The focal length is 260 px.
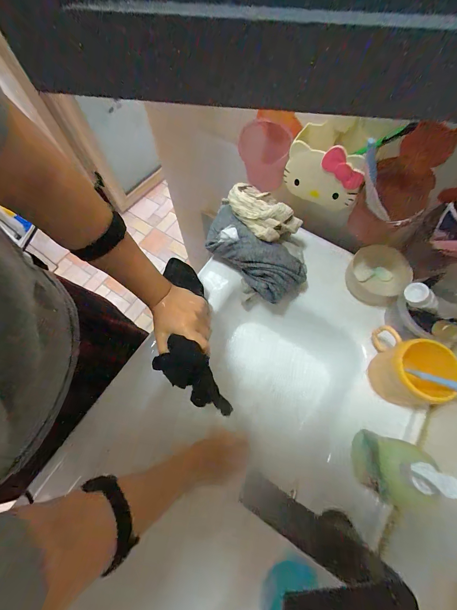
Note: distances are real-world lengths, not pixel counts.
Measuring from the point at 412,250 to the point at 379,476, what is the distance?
0.368 m

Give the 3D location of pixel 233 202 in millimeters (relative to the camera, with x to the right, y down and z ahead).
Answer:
(9, -183, 459)

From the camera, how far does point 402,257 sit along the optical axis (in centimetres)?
47.4

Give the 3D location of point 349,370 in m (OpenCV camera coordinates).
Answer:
(0.228, 0.123, 0.485)

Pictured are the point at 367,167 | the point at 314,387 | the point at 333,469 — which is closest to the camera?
the point at 367,167

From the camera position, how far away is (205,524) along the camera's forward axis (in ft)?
1.449

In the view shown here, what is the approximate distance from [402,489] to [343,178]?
44.4 centimetres

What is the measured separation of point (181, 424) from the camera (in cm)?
47.6

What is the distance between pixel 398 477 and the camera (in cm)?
33.9

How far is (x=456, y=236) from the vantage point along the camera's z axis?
0.407m

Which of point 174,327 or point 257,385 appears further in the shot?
point 257,385

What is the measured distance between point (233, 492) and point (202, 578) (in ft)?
0.404

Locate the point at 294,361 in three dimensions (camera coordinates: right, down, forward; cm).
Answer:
(13.5, 11.5, 52.6)

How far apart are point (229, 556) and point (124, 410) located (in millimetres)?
295

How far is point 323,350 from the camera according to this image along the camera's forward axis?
1.676 ft

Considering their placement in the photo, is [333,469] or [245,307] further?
[245,307]

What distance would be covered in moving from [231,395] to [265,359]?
0.333 feet

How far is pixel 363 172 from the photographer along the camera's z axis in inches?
14.96

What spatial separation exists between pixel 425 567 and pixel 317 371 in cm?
28.0

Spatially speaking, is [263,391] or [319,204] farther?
[263,391]

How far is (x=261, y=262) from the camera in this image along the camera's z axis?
448mm

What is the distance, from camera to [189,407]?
478 millimetres

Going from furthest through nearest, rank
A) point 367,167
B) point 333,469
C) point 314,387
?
point 314,387 > point 333,469 > point 367,167
